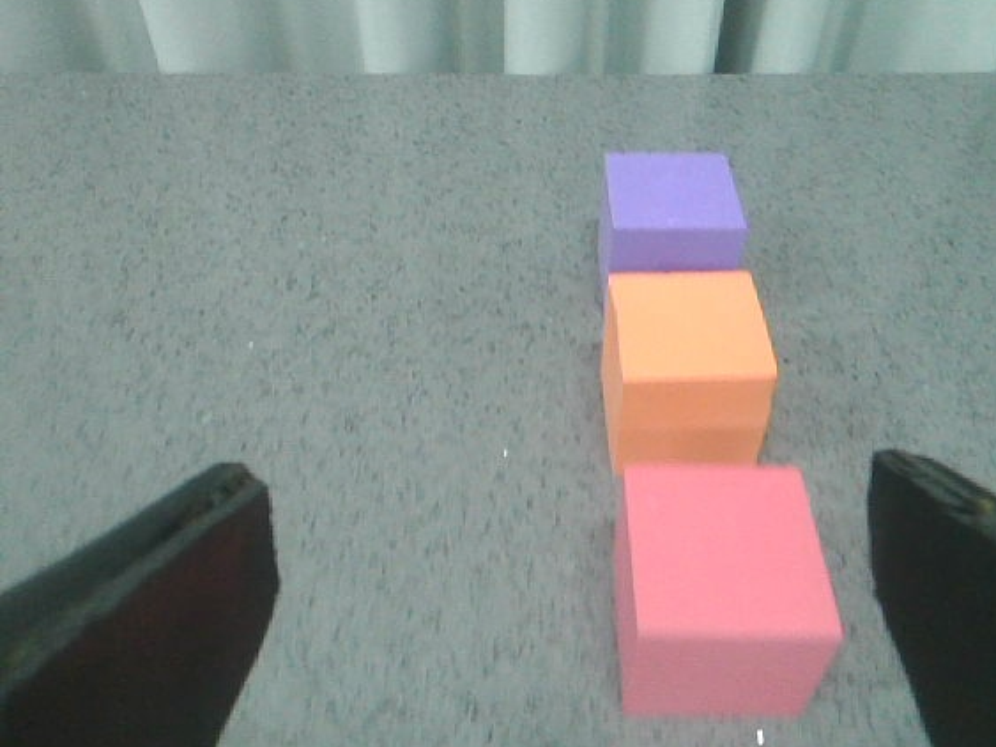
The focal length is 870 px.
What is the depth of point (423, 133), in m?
0.544
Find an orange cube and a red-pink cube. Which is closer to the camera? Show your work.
Orange cube: pixel (690, 369), depth ≈ 32.2 cm
Red-pink cube: pixel (729, 625), depth ≈ 25.2 cm
Depths: 25.2 < 32.2
Closer to the camera: red-pink cube
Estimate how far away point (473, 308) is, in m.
0.432
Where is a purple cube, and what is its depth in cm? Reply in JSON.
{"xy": [674, 209], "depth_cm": 39.8}
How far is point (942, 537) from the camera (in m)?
0.085
